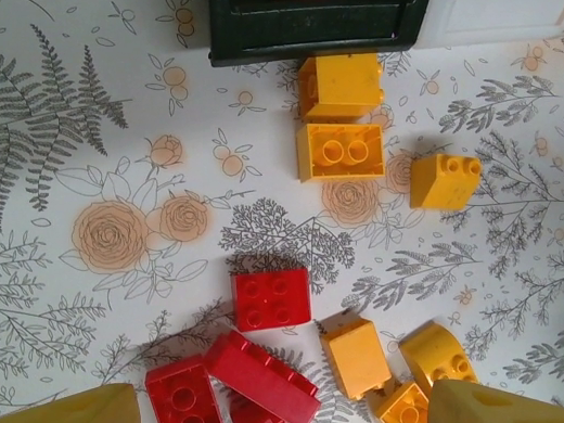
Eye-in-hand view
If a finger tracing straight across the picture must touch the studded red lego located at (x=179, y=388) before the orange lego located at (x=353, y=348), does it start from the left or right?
left
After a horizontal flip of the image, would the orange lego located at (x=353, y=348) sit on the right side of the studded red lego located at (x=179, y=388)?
no
